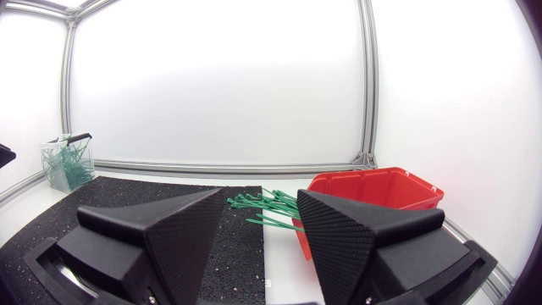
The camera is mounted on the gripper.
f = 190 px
Q1. Of pixel (124, 162) and pixel (408, 150), which has the smaller depth?
A1. Pixel (408, 150).

Q2. Of pixel (185, 204) and pixel (263, 60), which has the smaller depth?
A2. Pixel (185, 204).

Q3. Of pixel (100, 145) and pixel (364, 36), which has the smaller depth?
A3. Pixel (364, 36).

Q4. how far away is pixel (301, 142) from the camera in this shot
In inches, please.
A4. 25.1 inches.

Q5. Distance between pixel (263, 60) and pixel (364, 36) please
In inches, please.
A5. 14.7 inches.

